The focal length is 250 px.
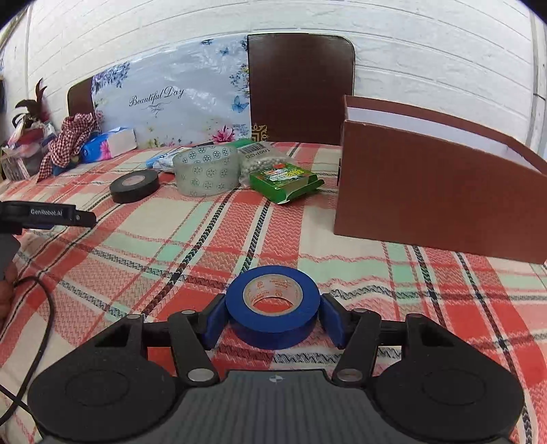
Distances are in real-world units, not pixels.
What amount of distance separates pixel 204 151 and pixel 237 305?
26.6 cm

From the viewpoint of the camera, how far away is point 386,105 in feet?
0.944

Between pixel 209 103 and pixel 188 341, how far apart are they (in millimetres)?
531

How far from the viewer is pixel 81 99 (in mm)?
496

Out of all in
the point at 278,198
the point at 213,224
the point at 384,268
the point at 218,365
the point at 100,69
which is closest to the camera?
the point at 218,365

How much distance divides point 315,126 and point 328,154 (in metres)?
0.111

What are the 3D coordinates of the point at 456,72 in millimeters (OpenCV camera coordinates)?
(377, -352, 342)

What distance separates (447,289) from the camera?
0.536 ft

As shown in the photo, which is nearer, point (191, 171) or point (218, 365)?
point (218, 365)

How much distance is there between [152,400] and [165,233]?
0.211 m

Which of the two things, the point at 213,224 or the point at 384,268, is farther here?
the point at 213,224

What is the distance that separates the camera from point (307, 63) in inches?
15.70

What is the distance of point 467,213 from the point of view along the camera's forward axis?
6.93 inches

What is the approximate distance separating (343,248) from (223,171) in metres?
0.179

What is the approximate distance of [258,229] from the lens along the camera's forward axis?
0.238 meters

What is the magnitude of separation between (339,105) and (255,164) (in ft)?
0.807

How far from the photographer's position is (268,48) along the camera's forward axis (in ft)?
1.293

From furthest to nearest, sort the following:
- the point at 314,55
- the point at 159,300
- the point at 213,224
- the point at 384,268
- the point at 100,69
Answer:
1. the point at 100,69
2. the point at 314,55
3. the point at 213,224
4. the point at 384,268
5. the point at 159,300

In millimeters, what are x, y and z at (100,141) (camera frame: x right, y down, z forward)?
(-425, -237, 467)

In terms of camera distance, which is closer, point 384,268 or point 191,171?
point 384,268

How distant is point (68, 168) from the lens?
1.557ft

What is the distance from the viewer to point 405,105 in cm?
28.0

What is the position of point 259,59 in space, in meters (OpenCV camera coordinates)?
(-0.036, -0.357, 0.409)
